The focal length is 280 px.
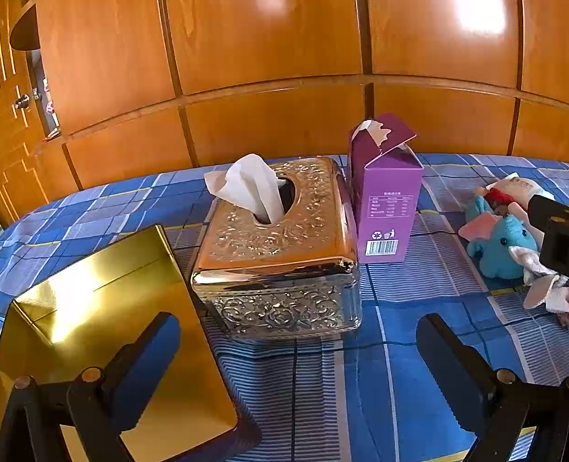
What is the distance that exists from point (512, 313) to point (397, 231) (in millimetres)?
159

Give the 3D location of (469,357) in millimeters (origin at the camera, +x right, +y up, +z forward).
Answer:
(57, -40, 68)

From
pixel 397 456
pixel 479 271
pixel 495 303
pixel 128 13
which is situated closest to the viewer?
pixel 397 456

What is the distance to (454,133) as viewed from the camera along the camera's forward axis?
1.725 ft

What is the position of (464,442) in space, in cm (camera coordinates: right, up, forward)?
(13.1, -15.8, 13.4)

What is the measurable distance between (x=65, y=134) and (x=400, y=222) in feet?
2.608

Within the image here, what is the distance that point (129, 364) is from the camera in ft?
0.244

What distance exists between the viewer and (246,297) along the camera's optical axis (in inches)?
7.49

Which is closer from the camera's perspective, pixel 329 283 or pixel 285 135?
pixel 329 283

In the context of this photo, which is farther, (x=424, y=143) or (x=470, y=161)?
(x=424, y=143)

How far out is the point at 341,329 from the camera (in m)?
0.211

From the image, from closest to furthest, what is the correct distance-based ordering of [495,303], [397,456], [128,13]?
[397,456] → [495,303] → [128,13]

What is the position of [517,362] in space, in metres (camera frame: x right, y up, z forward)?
(0.206, -0.119, 0.170)

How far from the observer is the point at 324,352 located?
0.732 ft

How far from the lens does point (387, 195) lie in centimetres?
25.2

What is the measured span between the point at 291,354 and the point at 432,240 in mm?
226

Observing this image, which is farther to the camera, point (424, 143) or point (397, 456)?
point (424, 143)

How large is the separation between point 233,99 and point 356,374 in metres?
0.517

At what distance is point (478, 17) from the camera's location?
1.165ft

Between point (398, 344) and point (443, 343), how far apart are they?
0.155 metres

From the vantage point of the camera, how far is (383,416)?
0.169 meters

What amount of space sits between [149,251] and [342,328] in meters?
0.264

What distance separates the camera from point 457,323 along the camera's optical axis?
0.727 ft
